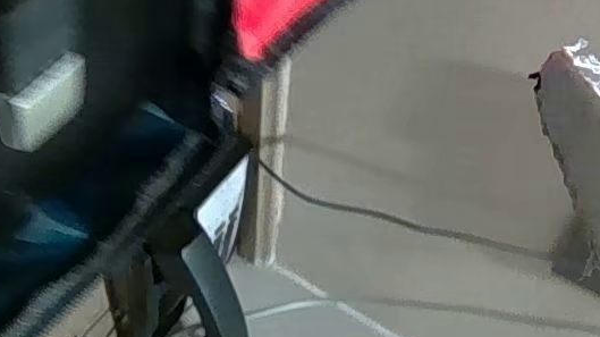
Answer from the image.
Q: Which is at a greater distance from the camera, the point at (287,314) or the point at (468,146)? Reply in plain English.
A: From the camera's viewpoint, the farther of the point at (287,314) and the point at (468,146) is the point at (287,314).
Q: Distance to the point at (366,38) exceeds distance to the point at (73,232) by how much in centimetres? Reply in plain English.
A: Seen from the camera, the point at (366,38) lies further off than the point at (73,232) by about 20.1 centimetres.
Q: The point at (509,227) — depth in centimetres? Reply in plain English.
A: Along the camera's viewing axis, the point at (509,227) is 56.7 centimetres out.
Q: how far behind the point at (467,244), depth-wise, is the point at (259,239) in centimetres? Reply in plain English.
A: From the camera, the point at (259,239) is more distant than the point at (467,244) by 16.1 centimetres.
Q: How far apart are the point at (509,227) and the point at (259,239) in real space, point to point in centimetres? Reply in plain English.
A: The Euclidean distance from the point at (509,227) to the point at (259,239) measures 27.9 centimetres.
